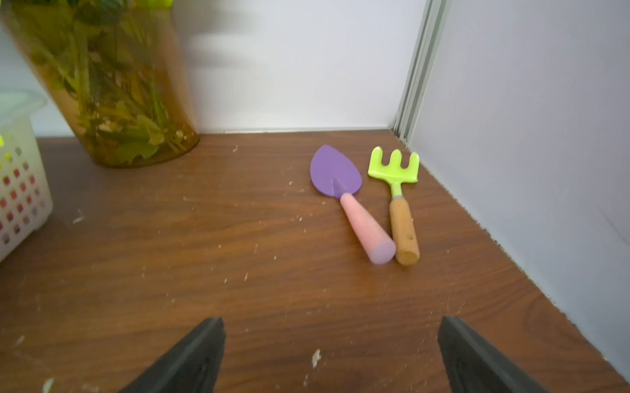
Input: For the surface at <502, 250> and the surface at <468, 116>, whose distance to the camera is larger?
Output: surface at <468, 116>
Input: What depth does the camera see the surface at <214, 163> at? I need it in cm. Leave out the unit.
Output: 36.1
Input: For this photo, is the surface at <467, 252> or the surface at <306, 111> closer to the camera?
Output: surface at <467, 252>
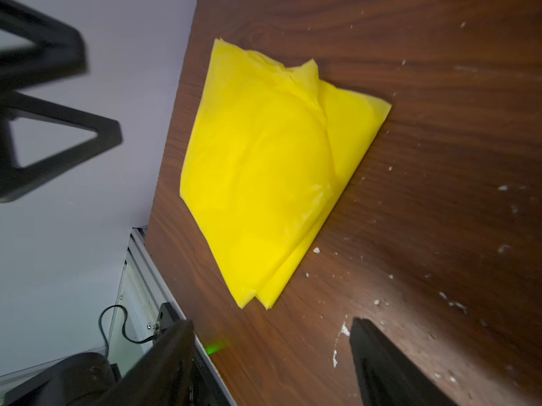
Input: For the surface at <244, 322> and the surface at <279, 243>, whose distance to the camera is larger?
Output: surface at <244, 322>
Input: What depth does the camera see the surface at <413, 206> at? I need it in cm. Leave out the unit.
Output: 13.9
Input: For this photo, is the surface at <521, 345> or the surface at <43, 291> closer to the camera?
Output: surface at <521, 345>
